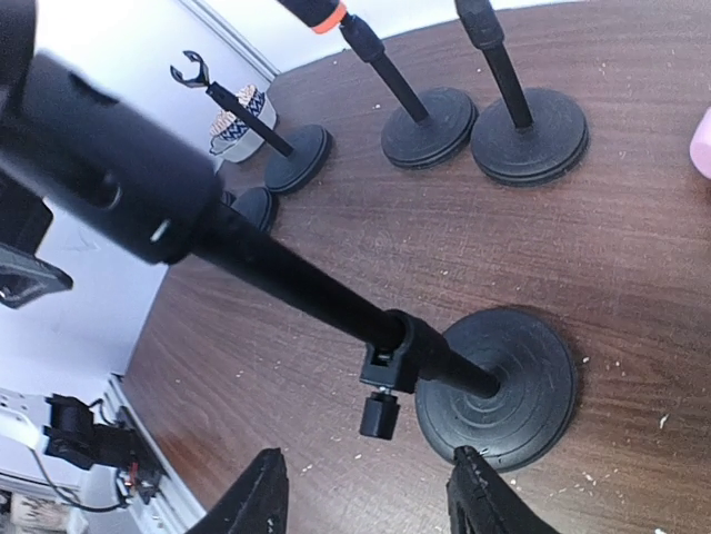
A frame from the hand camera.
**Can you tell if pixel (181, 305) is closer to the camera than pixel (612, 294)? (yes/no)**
No.

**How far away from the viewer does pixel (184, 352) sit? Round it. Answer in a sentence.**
From the lens, pixel (184, 352) is about 19 in away.

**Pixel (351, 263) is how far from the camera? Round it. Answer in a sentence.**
Pixel (351, 263) sits 14 in from the camera.

